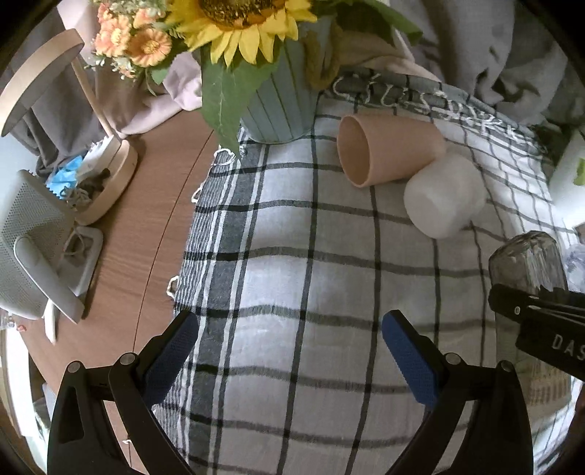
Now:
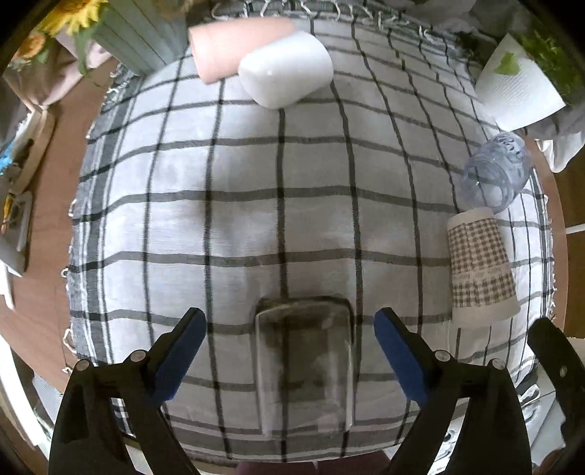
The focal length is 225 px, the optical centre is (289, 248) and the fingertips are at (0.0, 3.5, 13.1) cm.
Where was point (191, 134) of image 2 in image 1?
[349, 248]
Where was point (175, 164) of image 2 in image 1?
[336, 284]
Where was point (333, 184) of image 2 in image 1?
[474, 318]
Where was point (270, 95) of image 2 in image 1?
[441, 227]
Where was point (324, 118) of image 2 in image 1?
[466, 248]
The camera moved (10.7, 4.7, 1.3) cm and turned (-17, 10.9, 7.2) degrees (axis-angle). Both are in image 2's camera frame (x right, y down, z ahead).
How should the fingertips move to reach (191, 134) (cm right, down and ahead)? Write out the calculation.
Match in image 1: (349, 248)
Lens distortion: too large to triangulate
Depth by eye ≈ 18.0 cm
Right of the camera ≈ -9.3 cm
Down from the camera ≈ -10.8 cm
From the fingertips = (right, down, depth) - fingertips = (-9.3, -10.8, 18.0) - (0.0, 3.5, 13.1) = (-9.3, -14.3, 4.9) cm
Would the fingertips close on that exact spot? no
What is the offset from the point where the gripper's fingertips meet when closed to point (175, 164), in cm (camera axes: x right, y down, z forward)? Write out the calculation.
Match in image 1: (336, 284)
Lens distortion: too large to triangulate
Depth by eye ≈ 17.6 cm
Right of the camera ≈ -10.4 cm
Down from the camera ≈ -7.6 cm
From the fingertips = (right, down, depth) - fingertips = (-10.4, -7.6, 17.6) - (0.0, 3.5, 13.1) = (-10.4, -11.1, 4.5) cm
Would the fingertips close on that exact spot? no
